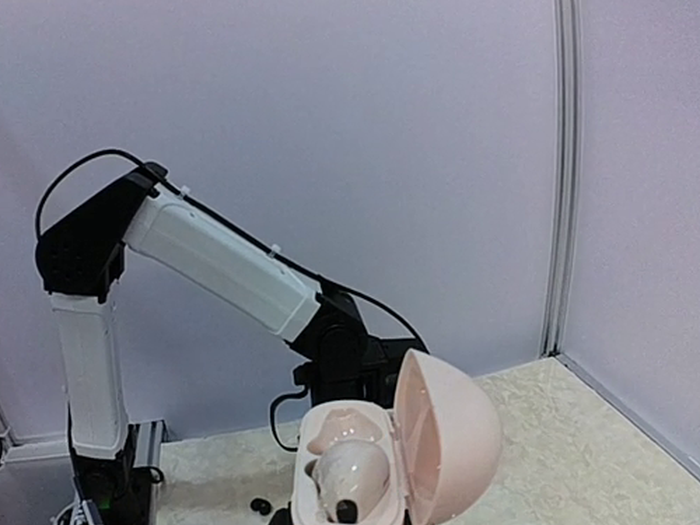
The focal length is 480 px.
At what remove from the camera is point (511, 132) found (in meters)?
0.720

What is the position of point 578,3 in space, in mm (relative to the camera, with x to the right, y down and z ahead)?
(374, -427, 643)

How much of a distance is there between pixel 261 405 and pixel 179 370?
147 millimetres

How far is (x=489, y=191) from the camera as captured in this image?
0.742m

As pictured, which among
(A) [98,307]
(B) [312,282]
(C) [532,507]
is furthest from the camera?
(C) [532,507]

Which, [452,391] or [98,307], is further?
[98,307]

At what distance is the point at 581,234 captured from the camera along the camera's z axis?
76.5 cm

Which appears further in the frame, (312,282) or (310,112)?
(310,112)

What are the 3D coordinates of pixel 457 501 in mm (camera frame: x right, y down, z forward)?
(19, 41, 74)

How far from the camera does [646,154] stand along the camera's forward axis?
0.593 metres

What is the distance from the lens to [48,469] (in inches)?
23.31

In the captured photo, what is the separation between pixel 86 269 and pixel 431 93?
0.523 metres

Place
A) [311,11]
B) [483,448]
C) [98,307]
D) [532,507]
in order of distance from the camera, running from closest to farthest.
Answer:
[483,448] < [98,307] < [532,507] < [311,11]

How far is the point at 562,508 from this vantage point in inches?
19.64

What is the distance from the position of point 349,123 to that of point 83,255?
41.2 cm

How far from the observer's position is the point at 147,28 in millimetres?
532

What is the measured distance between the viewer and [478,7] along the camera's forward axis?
63.9 cm

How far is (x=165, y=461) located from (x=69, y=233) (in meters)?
0.428

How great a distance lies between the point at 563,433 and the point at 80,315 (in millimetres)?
646

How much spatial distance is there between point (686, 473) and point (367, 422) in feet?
2.188

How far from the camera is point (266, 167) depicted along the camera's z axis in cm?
63.7

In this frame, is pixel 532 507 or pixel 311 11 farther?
pixel 311 11

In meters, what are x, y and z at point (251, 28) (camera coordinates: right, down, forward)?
(-0.128, -0.309, 0.570)
